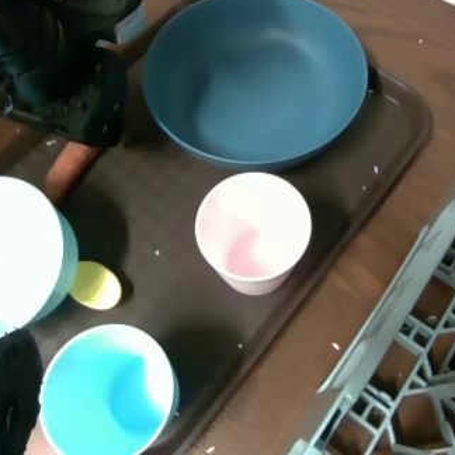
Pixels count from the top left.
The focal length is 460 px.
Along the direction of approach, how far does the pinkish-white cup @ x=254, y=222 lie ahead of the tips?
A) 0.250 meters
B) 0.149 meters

A) 0.250 meters

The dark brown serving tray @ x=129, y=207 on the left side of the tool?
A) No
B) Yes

B) Yes

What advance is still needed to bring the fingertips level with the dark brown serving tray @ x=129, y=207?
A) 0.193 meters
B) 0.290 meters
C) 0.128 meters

B) 0.290 meters

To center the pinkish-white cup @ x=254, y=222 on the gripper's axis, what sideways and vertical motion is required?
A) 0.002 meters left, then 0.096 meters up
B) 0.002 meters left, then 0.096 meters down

B) 0.002 meters left, then 0.096 meters down

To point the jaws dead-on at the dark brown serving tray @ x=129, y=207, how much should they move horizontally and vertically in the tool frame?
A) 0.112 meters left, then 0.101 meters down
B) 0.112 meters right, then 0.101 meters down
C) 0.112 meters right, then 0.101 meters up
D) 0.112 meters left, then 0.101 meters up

A) 0.112 meters left, then 0.101 meters down

